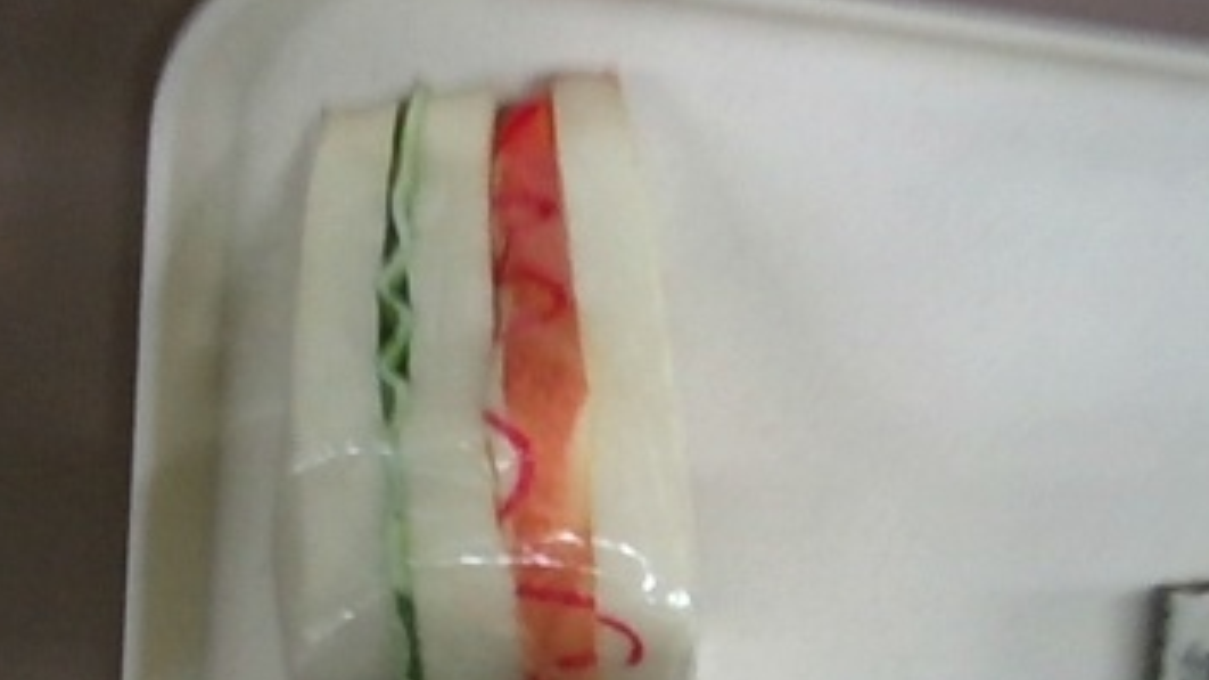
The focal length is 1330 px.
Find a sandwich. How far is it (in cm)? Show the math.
Pixel: (483, 510)
Edge pixels: (281, 565), (695, 565)
Size in the image = 695 - 281 = 414 px
True size ≈ 5.0 cm
Depth = focal length · true size / size in the image = 1330 · 5.0 / 414 = 16.1 cm
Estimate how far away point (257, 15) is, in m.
0.202
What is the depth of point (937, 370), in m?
0.232
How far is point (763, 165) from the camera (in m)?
0.218
